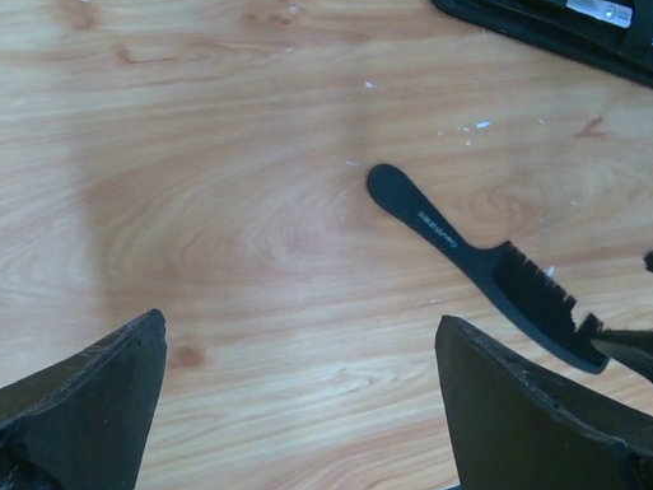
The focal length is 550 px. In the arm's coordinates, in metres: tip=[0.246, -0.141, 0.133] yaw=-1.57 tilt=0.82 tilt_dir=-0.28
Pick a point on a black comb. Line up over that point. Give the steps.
Black comb: pixel (514, 283)
Where the gripper would land: (226, 269)
Offset right in the picture ≈ 0.169 m
Offset up in the picture ≈ -0.011 m
Picture right, in the arm's axes = (cos(yaw), sin(yaw)) = (cos(-1.57), sin(-1.57)) = (0.001, -1.000)
Picture up, in the arm's axes = (-sin(yaw), cos(yaw)) = (1.000, 0.001)
Move = offset right · picture right + offset up · picture up = 0.169 · (0.001, -1.000) + (-0.011) · (1.000, 0.001) = (-0.011, -0.169) m
Target = tip + move = (0.246, -0.141) + (-0.011, -0.169) = (0.235, -0.310) m
Length of the move = √((-0.011)² + (-0.169)²) = 0.169 m
Lined up before the move (within 0.02 m)? 0.169 ≥ 0.02, so no
